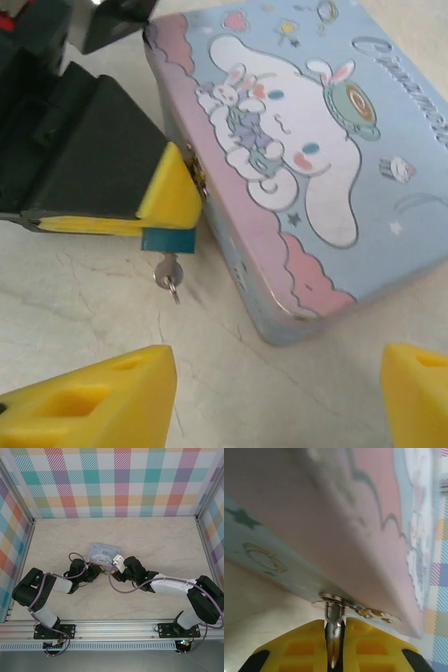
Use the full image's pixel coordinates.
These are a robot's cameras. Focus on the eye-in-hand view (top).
Operator: How far does the hand have to reach forward to get level with the padlock near (169, 240)? (in mm)
Robot: 81
Operator: how far in front of the tool tip is the key near (169, 273), along the approach
(in mm)
Robot: 80
